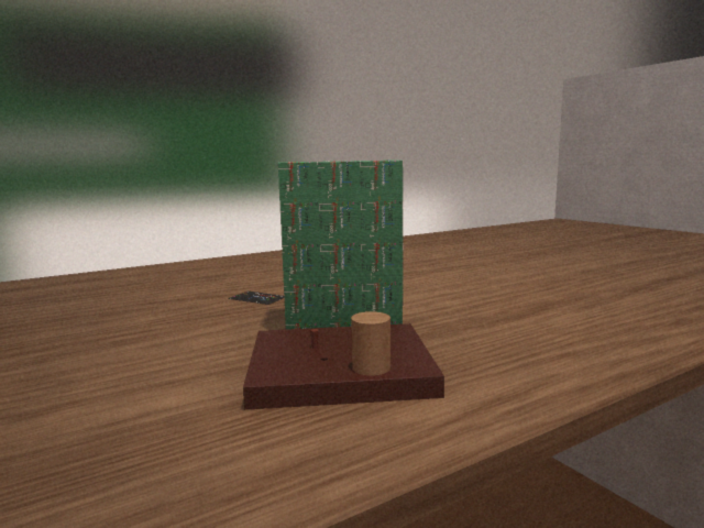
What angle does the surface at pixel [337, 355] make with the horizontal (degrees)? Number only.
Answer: 0
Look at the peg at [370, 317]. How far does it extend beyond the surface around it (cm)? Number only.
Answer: 5.2
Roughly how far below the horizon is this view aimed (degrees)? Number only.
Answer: 12
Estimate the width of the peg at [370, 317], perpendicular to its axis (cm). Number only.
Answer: 3.8
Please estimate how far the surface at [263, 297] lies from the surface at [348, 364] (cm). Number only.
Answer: 37.0
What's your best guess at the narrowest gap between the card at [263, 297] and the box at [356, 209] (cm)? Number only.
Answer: 11.0
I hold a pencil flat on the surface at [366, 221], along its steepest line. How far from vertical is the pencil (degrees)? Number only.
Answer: 0
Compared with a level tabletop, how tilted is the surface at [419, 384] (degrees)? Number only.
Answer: 90
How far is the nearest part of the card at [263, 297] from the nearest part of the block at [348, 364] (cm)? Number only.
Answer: 19.1
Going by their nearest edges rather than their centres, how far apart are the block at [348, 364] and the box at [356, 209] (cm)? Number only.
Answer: 1.6
